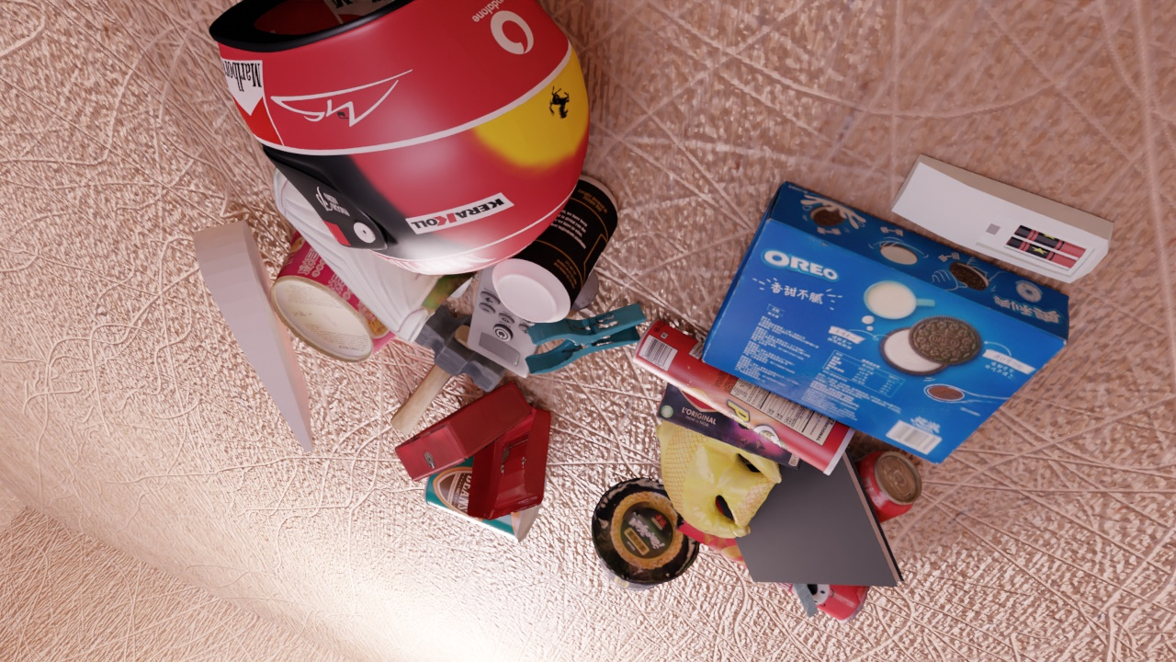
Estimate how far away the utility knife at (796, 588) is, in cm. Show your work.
Edges: (745, 461), (816, 614)
Actual size across the view ≈ 19.5 cm
Size in pixels = √((816 - 745)² + (614 - 461)²) = 169 px
Focal length ≈ 840 px
Distance = focal length × actual size / size in pixels = 840 × 19.5 / 169 = 96.9 cm
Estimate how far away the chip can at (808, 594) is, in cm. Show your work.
Edges: (679, 529), (866, 598)
Actual size across the view ≈ 24.2 cm
Size in pixels = √((866 - 679)² + (598 - 529)²) = 199 px
Distance = focal length × actual size / size in pixels = 840 × 24.2 / 199 = 102.2 cm
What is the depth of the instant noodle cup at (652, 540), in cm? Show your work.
Edges: (610, 487), (669, 581)
Actual size across the view ≈ 14.4 cm
Size in pixels = √((669 - 610)² + (581 - 487)²) = 111 px
Distance = focal length × actual size / size in pixels = 840 × 14.4 / 111 = 109.0 cm
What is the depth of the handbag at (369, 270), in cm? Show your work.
Edges: (273, 193), (449, 297)
Actual size across the view ≈ 19.7 cm
Size in pixels = √((449 - 273)² + (297 - 193)²) = 204 px
Distance = focal length × actual size / size in pixels = 840 × 19.7 / 204 = 81.1 cm
